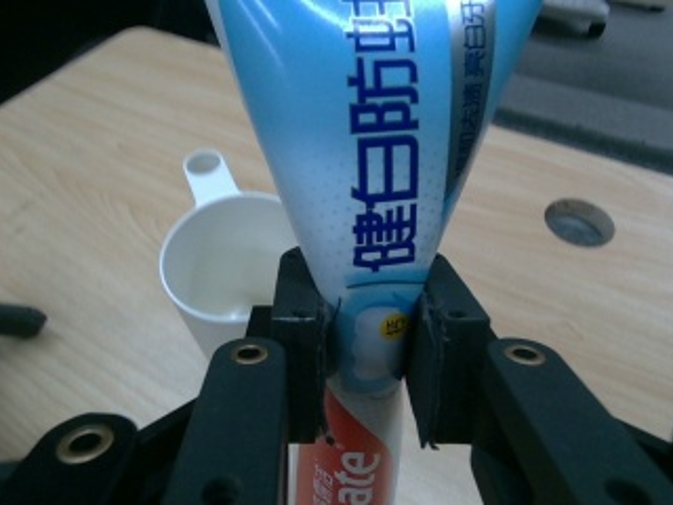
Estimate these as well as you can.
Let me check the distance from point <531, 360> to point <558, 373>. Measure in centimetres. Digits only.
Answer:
0.4
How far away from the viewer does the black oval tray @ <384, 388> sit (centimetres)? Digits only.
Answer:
not visible
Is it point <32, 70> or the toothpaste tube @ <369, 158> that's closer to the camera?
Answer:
toothpaste tube @ <369, 158>
